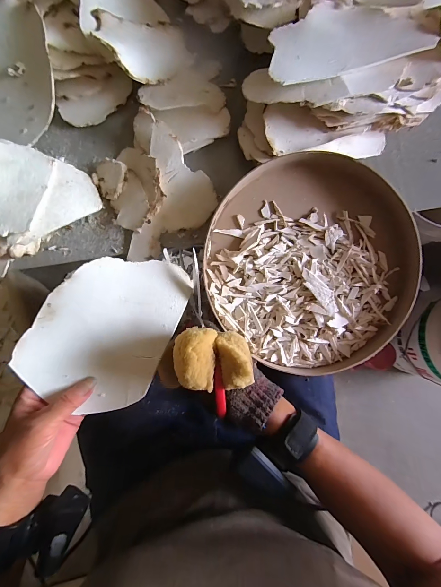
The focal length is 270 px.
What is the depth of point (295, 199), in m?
0.366
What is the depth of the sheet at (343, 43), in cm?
34.9
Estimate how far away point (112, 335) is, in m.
0.285
